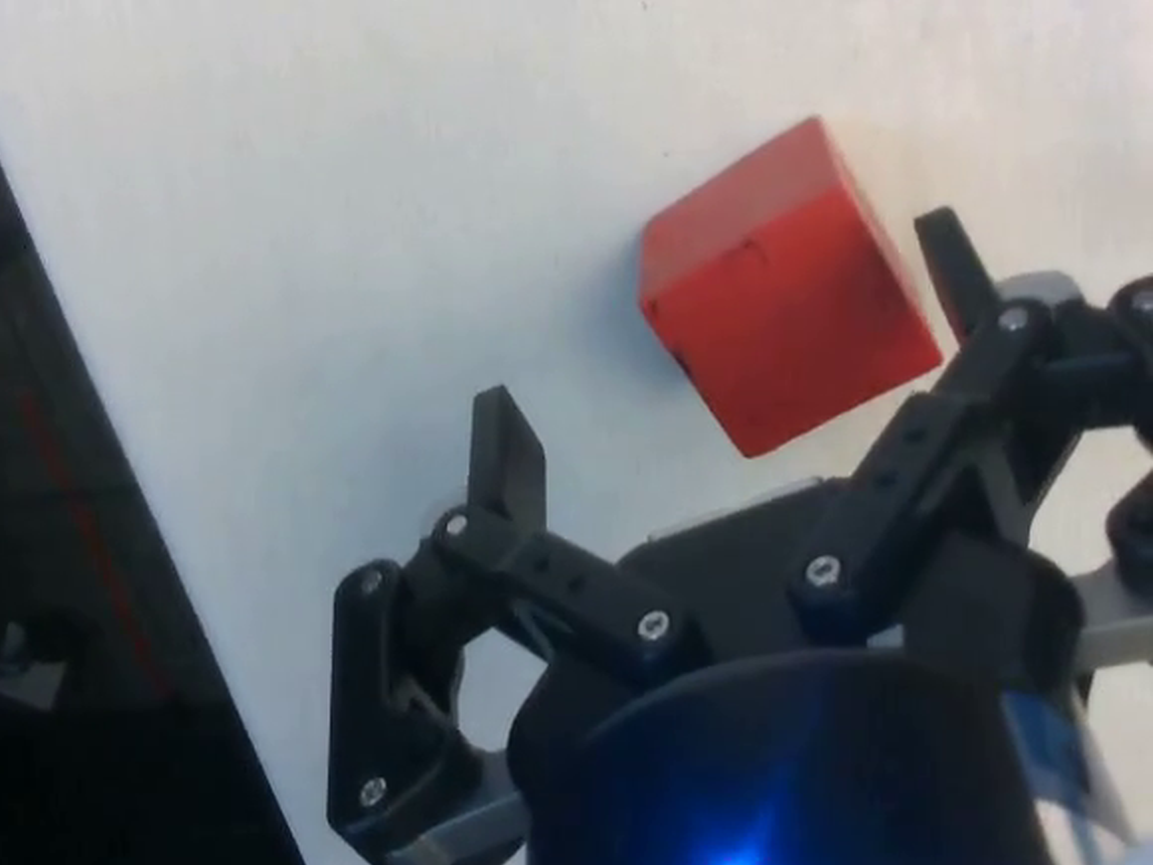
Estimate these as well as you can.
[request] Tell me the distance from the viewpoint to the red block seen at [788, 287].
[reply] about 25 centimetres
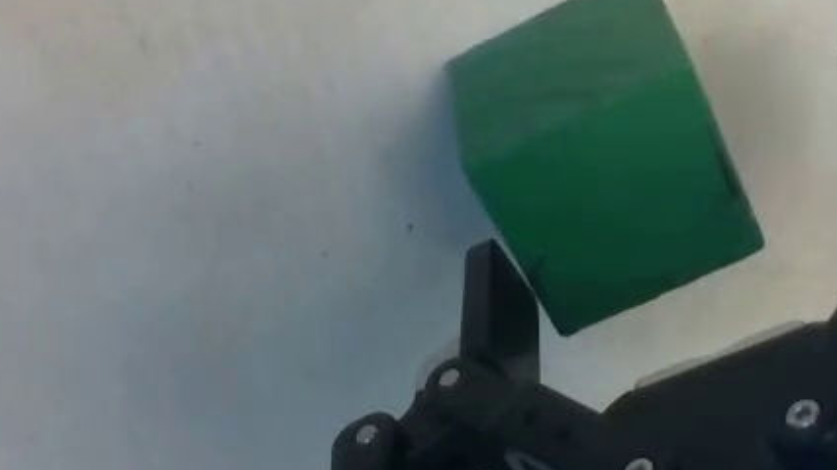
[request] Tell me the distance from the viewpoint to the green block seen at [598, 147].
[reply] about 24 centimetres
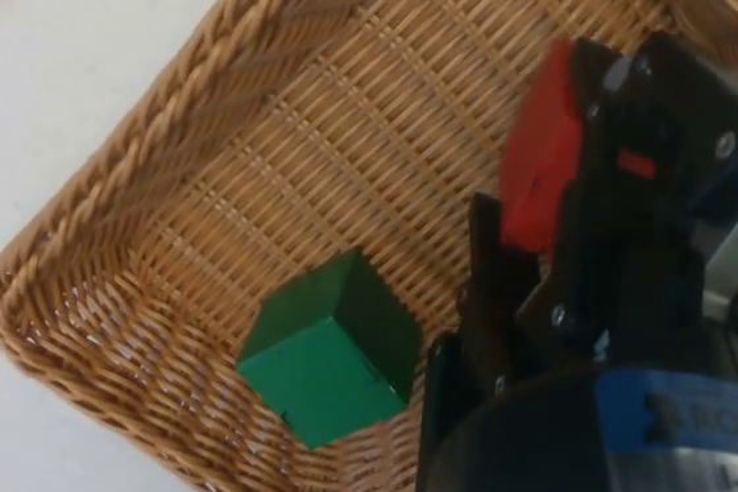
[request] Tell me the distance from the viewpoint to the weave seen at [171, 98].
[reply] about 26 centimetres
